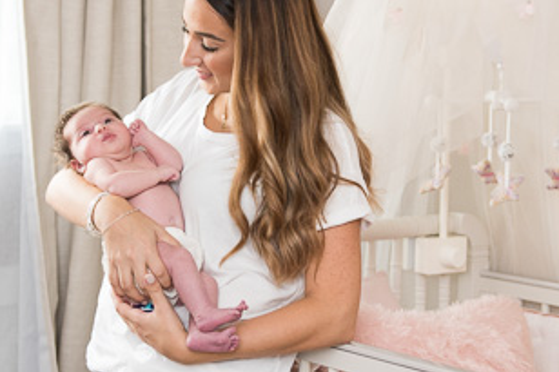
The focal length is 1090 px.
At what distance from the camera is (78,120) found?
1.94m

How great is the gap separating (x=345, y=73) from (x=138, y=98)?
26.6 inches

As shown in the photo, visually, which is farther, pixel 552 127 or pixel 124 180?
pixel 552 127

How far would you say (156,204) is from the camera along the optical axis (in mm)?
1793

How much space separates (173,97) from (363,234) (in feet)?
2.08

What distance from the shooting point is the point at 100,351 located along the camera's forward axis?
6.12 ft

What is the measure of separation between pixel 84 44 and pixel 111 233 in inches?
42.1

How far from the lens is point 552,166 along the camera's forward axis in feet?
7.32

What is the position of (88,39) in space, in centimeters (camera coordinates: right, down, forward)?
(-47, -36, 269)

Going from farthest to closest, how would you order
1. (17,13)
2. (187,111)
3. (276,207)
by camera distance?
(17,13), (187,111), (276,207)

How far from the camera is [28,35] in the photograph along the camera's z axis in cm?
258

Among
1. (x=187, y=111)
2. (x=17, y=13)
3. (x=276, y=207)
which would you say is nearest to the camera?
(x=276, y=207)

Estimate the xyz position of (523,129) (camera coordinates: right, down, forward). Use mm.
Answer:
(504, -116, 2263)

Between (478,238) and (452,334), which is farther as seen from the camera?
(478,238)

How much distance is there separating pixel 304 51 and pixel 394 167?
0.64 meters

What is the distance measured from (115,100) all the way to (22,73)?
260 millimetres

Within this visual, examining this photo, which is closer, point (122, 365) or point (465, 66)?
point (122, 365)

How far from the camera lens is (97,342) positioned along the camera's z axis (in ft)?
6.20

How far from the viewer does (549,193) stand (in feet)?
7.95

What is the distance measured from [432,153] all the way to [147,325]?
0.93 m

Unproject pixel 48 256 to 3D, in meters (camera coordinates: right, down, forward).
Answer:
(-0.56, 0.17, 2.65)

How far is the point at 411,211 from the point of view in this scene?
2.71m

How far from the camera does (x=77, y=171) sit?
198 centimetres
